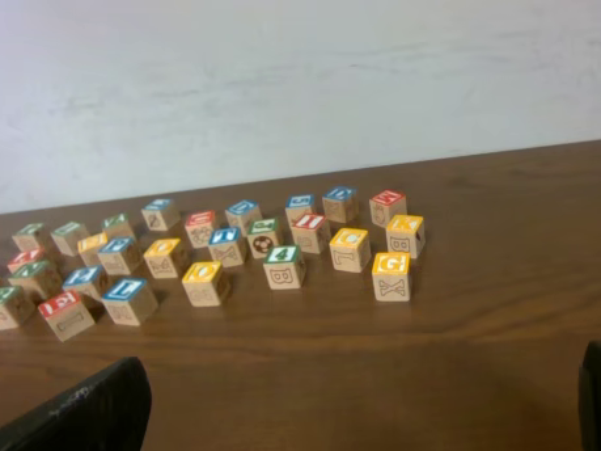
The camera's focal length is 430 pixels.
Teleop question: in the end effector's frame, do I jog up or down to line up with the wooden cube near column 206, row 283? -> In gripper coordinates, pointing straight at the wooden cube near column 206, row 283 requires the gripper to move down.
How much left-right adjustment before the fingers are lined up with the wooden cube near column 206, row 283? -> 0.135 metres to the left to line up with the wooden cube near column 206, row 283.
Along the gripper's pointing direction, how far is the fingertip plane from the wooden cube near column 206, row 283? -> Still 0.255 metres.
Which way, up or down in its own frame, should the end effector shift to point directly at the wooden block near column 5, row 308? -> To aim directly at the wooden block near column 5, row 308, the end effector must shift, in its own frame, down.
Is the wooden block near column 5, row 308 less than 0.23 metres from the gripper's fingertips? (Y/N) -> N
